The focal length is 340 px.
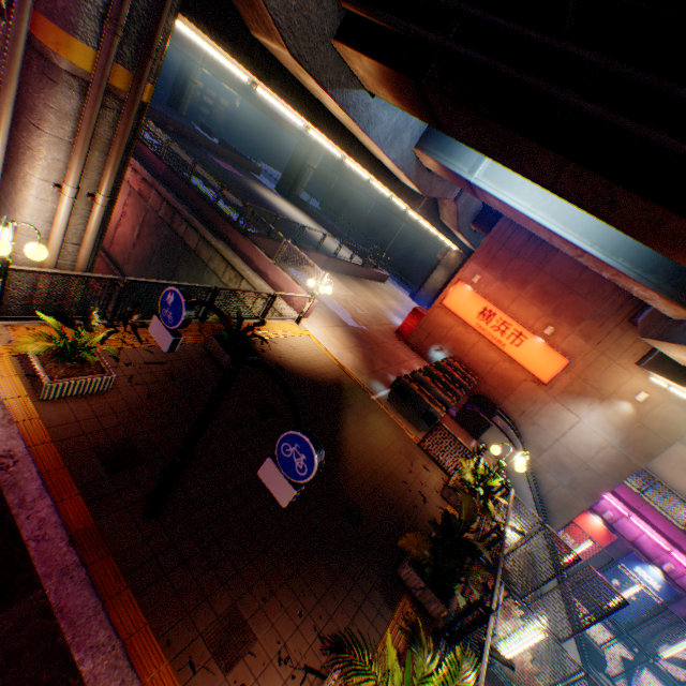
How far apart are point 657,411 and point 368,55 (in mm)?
17974

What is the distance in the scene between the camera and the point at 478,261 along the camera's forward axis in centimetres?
1839

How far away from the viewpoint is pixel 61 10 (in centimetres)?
500

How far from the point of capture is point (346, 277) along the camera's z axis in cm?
2597

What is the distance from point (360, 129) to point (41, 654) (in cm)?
1174

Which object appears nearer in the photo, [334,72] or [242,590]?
[242,590]

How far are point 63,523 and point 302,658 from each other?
3766 millimetres

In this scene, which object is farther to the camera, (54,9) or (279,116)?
(279,116)

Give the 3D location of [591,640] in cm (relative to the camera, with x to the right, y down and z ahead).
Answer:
(1206, 1446, 1667)

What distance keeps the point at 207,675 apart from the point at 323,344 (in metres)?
10.4

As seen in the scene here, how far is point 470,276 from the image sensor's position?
18656mm

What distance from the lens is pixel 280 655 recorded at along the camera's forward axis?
4750 mm

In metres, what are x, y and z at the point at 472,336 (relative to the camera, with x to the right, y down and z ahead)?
(7.07, -0.38, 18.78)

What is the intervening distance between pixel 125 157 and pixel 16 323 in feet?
12.8

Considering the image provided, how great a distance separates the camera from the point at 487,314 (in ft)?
59.6

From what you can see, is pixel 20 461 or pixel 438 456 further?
pixel 438 456

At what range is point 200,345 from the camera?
927 centimetres

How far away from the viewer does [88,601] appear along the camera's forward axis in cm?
405

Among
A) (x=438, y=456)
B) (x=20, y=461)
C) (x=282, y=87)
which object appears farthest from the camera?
(x=438, y=456)

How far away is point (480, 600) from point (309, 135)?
40.4m

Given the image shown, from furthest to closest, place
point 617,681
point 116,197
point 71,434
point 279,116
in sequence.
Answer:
1. point 279,116
2. point 617,681
3. point 116,197
4. point 71,434

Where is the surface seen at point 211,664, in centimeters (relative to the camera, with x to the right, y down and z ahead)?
(-164, 400, 428)

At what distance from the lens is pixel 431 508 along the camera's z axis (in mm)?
9266
